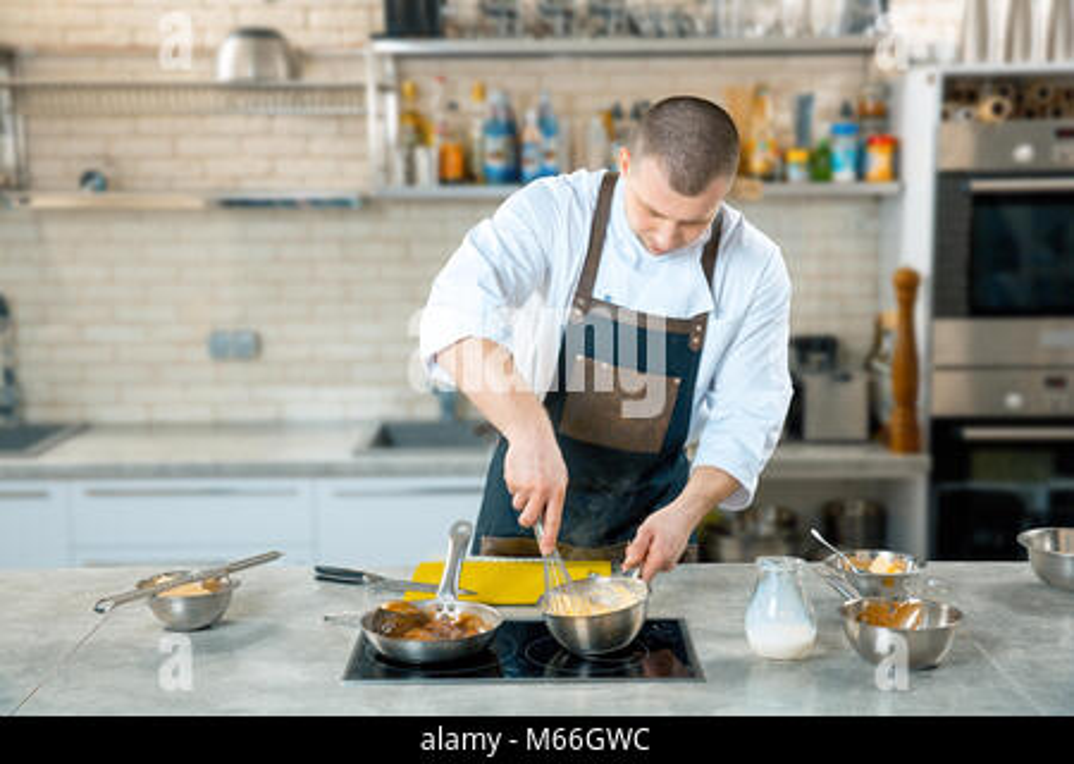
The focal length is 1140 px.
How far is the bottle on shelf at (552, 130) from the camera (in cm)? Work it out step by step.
Edges: (547, 95), (553, 175)
Real size across the view ≈ 31.2 cm
Size in pixels = √((553 - 547)² + (175 - 95)²) = 80 px
Depth = focal length · real size / size in pixels = 1140 · 31.2 / 80 = 444.6 cm
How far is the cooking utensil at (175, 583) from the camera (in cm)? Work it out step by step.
Edges: (94, 606), (277, 550)
Real size across the view ≈ 35.6 cm
Size in pixels = √((277 - 94)² + (606 - 550)²) = 191 px
Depth = focal length · real size / size in pixels = 1140 · 35.6 / 191 = 212.5 cm
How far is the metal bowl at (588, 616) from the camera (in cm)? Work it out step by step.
Edges: (541, 610), (647, 610)
Real size across the view ≈ 17.6 cm
Size in pixels = 647 - 541 = 106 px
Depth = focal length · real size / size in pixels = 1140 · 17.6 / 106 = 189.3 cm
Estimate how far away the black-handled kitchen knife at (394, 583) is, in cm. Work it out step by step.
Edges: (313, 572), (476, 594)
Real size across the view ≈ 32.0 cm
Size in pixels = √((476 - 313)² + (594 - 572)²) = 164 px
Depth = focal length · real size / size in pixels = 1140 · 32.0 / 164 = 222.4 cm
